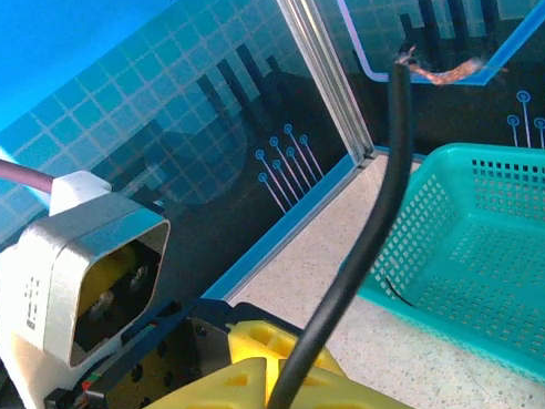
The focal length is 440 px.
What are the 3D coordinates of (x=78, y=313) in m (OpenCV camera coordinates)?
(-0.056, 0.031, 0.123)

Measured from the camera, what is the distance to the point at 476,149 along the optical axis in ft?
1.823

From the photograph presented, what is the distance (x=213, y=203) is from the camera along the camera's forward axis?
2.473 feet

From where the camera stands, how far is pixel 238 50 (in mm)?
708

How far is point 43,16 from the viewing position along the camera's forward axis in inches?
21.66

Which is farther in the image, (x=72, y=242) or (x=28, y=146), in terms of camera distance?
(x=28, y=146)

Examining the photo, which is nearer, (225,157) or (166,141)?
(166,141)

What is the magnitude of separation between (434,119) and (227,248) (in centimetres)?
41.8

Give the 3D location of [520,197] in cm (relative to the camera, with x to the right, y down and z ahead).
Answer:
(31.3, -0.8, 54.7)

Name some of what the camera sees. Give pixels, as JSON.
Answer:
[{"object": "black cable", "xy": [357, 251]}]

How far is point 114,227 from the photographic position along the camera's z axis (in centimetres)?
12.6

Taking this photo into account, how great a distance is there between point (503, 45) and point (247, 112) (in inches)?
15.30

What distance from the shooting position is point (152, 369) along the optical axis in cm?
16.2

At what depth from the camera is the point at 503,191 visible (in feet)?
1.835

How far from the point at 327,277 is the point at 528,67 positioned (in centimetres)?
38.4

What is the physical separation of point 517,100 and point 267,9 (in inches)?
15.88

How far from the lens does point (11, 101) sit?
553 mm
